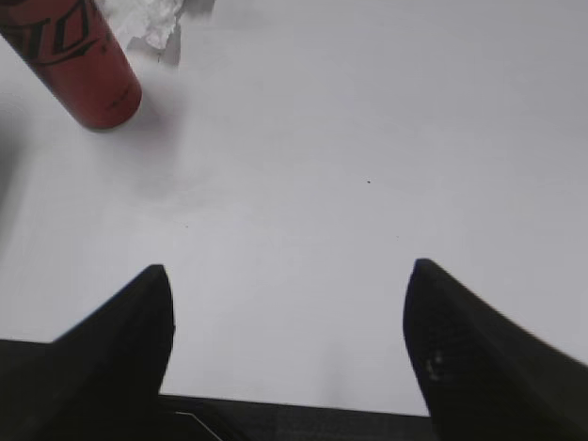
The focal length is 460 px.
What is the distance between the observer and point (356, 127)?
34.7cm

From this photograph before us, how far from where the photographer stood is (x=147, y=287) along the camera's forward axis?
0.104 metres

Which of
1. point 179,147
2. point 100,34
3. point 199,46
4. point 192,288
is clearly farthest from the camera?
point 199,46

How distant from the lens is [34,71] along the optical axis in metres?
0.283

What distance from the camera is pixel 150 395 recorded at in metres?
0.108

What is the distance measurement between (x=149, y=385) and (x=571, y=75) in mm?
387

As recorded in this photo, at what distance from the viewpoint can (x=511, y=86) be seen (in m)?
0.358

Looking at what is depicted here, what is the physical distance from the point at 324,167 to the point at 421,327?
0.776 feet

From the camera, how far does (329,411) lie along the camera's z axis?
291mm

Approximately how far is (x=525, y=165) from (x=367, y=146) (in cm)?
11.5

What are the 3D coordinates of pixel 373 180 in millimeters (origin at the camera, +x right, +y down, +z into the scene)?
(58, -29, 334)

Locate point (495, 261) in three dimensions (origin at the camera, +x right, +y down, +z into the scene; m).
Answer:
(0.136, 0.028, 0.315)

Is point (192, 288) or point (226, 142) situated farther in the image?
point (226, 142)

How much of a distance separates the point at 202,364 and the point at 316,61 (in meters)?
0.241

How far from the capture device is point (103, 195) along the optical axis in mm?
331

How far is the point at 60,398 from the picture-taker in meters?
0.068

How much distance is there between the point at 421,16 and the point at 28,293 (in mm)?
360

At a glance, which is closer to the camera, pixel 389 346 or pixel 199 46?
pixel 389 346

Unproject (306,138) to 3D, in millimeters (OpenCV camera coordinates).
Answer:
(9, -62, 344)

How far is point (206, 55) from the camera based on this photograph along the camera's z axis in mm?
367

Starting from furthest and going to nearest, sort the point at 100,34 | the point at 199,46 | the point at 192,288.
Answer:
the point at 199,46, the point at 192,288, the point at 100,34

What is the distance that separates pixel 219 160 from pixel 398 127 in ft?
0.448

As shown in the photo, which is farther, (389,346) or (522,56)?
(522,56)
